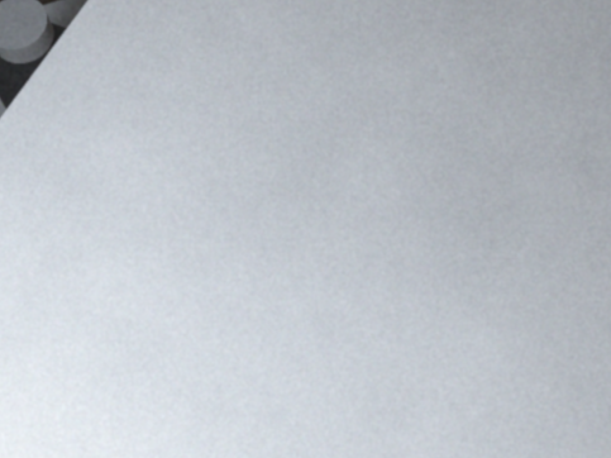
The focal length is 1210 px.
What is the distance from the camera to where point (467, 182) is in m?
0.325

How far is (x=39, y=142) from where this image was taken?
0.338 metres

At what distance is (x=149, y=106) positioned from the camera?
34.0 centimetres

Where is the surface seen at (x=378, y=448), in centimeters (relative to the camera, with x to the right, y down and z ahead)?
(1.8, 5.4, 29.9)

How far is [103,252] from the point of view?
0.324 meters

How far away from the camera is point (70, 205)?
0.330 metres

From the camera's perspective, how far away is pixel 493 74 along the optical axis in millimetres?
337

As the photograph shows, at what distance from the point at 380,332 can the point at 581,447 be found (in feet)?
0.184

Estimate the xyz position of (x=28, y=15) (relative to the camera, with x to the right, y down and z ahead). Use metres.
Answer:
(-0.132, -0.102, 0.569)

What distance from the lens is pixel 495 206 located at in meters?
0.322

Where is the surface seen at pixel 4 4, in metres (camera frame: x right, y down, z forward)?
(-0.145, -0.108, 0.572)

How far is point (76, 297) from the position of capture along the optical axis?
319 millimetres

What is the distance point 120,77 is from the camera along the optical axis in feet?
1.130
